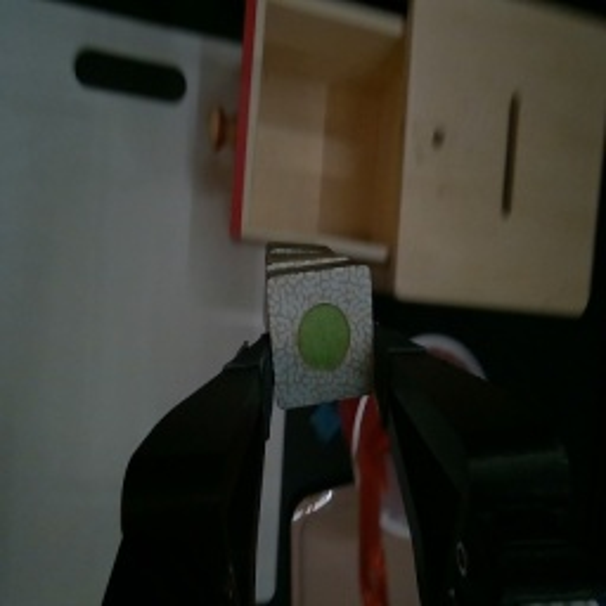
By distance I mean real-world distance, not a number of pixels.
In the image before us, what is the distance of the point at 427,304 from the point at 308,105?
0.18 m

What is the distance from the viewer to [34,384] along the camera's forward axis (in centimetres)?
29.3

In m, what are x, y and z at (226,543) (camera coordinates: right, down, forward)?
(-0.016, 0.035, 0.072)

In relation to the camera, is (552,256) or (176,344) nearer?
(552,256)

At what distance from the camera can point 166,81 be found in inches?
11.92

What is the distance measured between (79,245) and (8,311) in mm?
65

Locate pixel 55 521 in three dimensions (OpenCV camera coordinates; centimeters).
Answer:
(-20.5, 13.4, 30.1)

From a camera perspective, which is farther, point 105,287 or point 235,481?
point 105,287

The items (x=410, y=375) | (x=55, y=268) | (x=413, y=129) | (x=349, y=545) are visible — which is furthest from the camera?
(x=349, y=545)

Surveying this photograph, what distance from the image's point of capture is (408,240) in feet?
0.77

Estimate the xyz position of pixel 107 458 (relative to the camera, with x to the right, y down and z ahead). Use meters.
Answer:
(-0.166, 0.097, 0.308)

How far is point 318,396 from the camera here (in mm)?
145

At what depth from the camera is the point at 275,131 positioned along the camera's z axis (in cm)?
31.9

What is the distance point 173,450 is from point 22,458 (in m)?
0.30

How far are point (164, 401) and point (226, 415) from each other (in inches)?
10.03

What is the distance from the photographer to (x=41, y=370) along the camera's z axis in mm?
293

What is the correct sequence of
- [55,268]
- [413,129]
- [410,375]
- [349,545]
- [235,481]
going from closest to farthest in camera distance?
[235,481], [410,375], [413,129], [55,268], [349,545]

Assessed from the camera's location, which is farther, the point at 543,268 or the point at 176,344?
the point at 176,344

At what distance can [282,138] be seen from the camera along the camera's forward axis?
1.051 ft

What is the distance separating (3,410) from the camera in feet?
0.95

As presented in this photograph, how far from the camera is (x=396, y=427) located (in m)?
0.12

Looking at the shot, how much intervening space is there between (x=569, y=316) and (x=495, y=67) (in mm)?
271

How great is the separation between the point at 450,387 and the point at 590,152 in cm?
25.6
